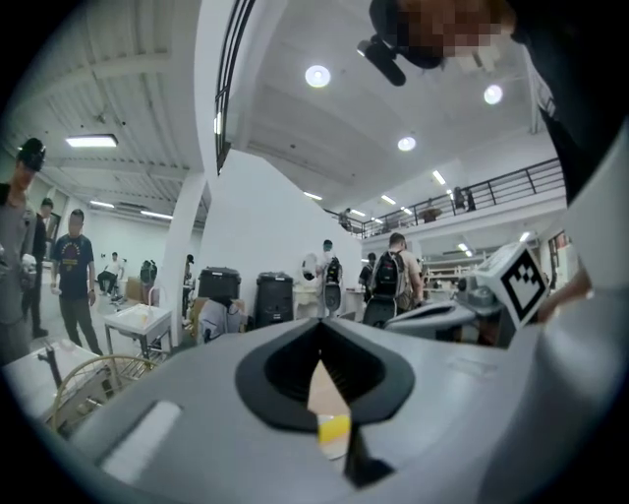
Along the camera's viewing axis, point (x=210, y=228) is 7.8 ft out.
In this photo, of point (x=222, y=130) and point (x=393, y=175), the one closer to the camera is point (x=222, y=130).
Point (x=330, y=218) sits 13.1 ft from the camera.
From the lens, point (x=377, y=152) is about 16.8 ft away.
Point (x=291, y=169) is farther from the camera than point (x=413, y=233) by 5.9 ft.
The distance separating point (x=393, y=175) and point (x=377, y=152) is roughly 5.5 ft.
